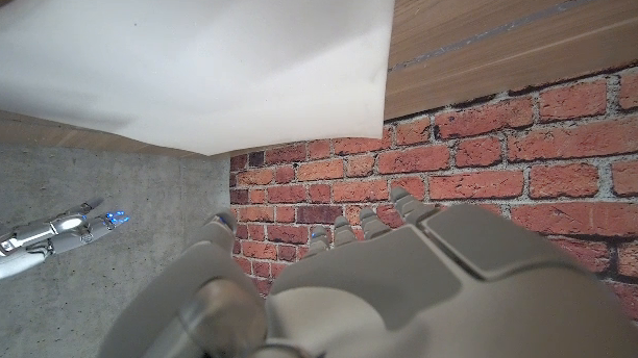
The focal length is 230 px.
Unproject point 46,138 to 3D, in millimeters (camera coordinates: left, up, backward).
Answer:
(693, 93, -560)

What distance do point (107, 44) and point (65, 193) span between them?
0.69 m

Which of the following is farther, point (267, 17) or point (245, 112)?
point (245, 112)

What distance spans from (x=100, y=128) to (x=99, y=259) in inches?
17.73

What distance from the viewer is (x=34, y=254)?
0.955 feet

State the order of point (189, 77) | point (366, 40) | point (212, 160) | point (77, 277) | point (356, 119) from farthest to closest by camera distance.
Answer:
point (212, 160) > point (77, 277) > point (356, 119) > point (189, 77) > point (366, 40)

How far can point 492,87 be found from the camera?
19.38 inches

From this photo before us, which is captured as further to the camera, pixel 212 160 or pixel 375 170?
pixel 212 160

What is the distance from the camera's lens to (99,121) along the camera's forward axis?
1.459 ft

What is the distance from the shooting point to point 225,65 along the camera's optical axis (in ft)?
0.97

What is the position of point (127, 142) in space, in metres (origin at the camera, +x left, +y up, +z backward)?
(0.553, 0.098, -0.647)

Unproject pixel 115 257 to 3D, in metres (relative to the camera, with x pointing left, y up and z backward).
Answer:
(0.668, -0.237, -0.721)

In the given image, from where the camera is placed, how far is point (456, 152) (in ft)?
1.87

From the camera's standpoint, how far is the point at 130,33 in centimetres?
21.3

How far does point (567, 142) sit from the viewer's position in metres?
0.47

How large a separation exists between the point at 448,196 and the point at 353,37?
1.485 ft

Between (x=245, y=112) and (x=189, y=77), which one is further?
(x=245, y=112)

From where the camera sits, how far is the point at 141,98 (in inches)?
14.37

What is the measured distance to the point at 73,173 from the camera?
0.66 meters

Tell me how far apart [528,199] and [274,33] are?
0.57 metres

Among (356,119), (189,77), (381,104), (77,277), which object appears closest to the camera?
(189,77)

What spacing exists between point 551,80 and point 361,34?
46.2 centimetres

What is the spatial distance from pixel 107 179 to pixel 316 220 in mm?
693
